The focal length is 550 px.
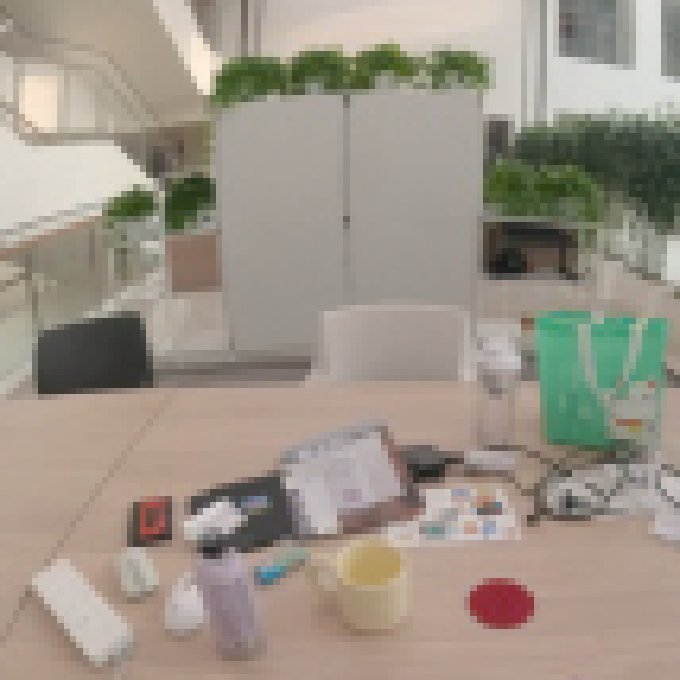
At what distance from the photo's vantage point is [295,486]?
0.95m

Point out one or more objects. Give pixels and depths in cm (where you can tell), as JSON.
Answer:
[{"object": "teal bag", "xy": [600, 371], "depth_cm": 97.2}, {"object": "yellow cup", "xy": [371, 581]}, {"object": "flat red disc", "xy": [505, 600], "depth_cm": 65.7}]

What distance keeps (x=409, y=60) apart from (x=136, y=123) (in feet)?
14.54

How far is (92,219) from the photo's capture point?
500.6 cm

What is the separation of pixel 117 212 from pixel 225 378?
53.30 inches

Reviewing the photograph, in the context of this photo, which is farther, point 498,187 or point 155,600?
point 498,187

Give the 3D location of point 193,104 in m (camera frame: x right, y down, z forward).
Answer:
(-1.983, -3.112, 6.514)

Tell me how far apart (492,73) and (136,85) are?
4.64m

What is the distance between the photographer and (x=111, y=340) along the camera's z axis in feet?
6.01

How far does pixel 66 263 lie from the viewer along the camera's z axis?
482.4 cm

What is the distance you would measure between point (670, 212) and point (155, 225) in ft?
12.55

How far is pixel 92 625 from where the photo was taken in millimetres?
631

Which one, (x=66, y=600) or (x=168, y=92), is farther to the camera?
(x=168, y=92)

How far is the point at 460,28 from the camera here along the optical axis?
6117mm

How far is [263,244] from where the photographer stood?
3.37 m

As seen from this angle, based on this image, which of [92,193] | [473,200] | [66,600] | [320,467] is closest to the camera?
[66,600]

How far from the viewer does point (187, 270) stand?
11.859 feet

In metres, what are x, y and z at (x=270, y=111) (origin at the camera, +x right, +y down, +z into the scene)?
(-0.470, -1.395, 3.125)
